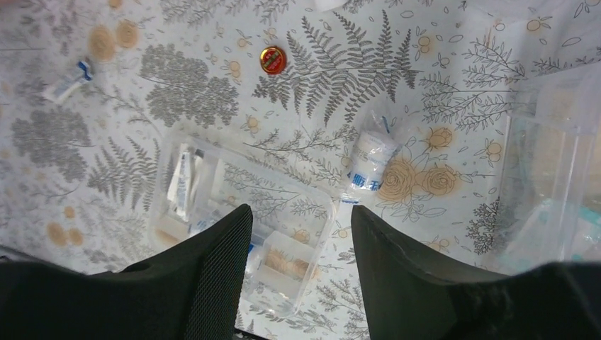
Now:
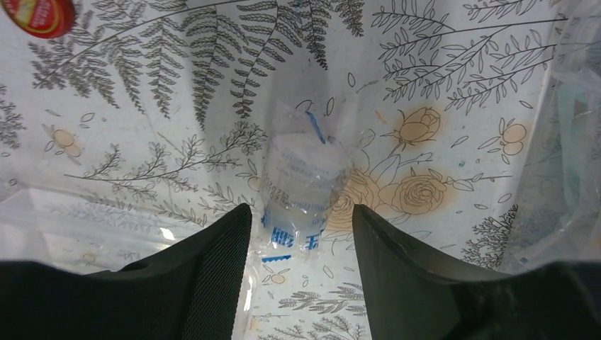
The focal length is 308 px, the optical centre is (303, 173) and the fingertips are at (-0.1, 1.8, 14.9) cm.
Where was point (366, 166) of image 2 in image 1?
[409, 158]
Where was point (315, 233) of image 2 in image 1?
[376, 180]
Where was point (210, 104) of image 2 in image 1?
[333, 113]
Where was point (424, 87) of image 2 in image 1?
[443, 117]
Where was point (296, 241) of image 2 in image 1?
[366, 183]
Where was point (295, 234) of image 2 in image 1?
[366, 178]
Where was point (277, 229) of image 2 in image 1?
[357, 175]
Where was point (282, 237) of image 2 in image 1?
[358, 180]
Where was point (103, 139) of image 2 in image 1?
[272, 125]
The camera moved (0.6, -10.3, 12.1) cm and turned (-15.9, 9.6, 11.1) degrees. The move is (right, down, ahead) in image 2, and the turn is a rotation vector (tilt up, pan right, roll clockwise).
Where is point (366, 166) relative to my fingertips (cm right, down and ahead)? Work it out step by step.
Same point in image 1: (409, 158)
Lens distortion: small
Without the rotation = (409, 158) rotated by (15.9, -9.6, -11.1) degrees = (345, 56)
Parallax in y = 56 − 166 = -110 px
Pixels from centre = 56 − 173 = -117 px
Depth = (focal length × move down − pixels from centre × move ahead) ÷ parallax = (308 × (-10.3) − (-117) × 12.1) ÷ (-110) = (-3172.4 − (-1415.7)) ÷ (-110) = -1756.7 ÷ (-110) = 16.0 cm
Right of the camera = (x − centre x) × depth ÷ focal length = (366 − 303) × 16.0 ÷ 308 = 3.3 cm
Down from the camera = (y − centre y) × depth ÷ focal length = (166 − 173) × 16.0 ÷ 308 = -0.4 cm
From the fingertips = (right, down, depth) − fingertips = (3.3, -0.4, 16.0) − (-0.1, 1.8, 14.9) = (3.4, -2.2, 1.1) cm
Between the fingers? no
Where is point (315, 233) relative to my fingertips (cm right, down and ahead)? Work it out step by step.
Same point in image 1: (376, 180)
Lens distortion: small
Without the rotation = (376, 180) rotated by (15.9, -9.6, -11.1) degrees = (316, 84)
Parallax in y = 84 − 233 = -149 px
Pixels from centre = 84 − 173 = -89 px
Depth = (focal length × move down − pixels from centre × move ahead) ÷ parallax = (308 × (-10.3) − (-89) × 12.1) ÷ (-149) = (-3172.4 − (-1076.9)) ÷ (-149) = -2095.5 ÷ (-149) = 14.1 cm
Right of the camera = (x − centre x) × depth ÷ focal length = (315 − 303) × 14.1 ÷ 308 = 0.5 cm
Down from the camera = (y − centre y) × depth ÷ focal length = (233 − 173) × 14.1 ÷ 308 = 2.7 cm
From the fingertips = (right, down, depth) − fingertips = (0.5, 2.7, 14.1) − (-0.1, 1.8, 14.9) = (0.6, 0.9, -0.8) cm
Between the fingers? yes
